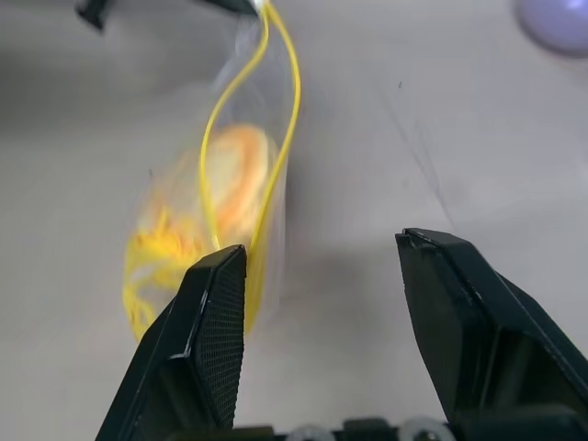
20 cm — is the spot at pixel [248, 276] closer than that to the camera?
Answer: yes
What's the distance from my viewpoint to the spot at pixel [545, 336]? I need it in cm.
Answer: 6.1
Tell me how far into the scene the spot at pixel [480, 293] sits, measured from the camera. I need it in cm.
Answer: 6.5
The spot at pixel [393, 137] or the spot at pixel [196, 360], which one's closer?
Answer: spot at pixel [196, 360]
How much is the distance from the spot at pixel [393, 137] to the spot at pixel [480, 293]? I need it in cm.
Answer: 26.3
What's the camera's distance to the spot at pixel [416, 133]? I need it in cm.
Answer: 31.7
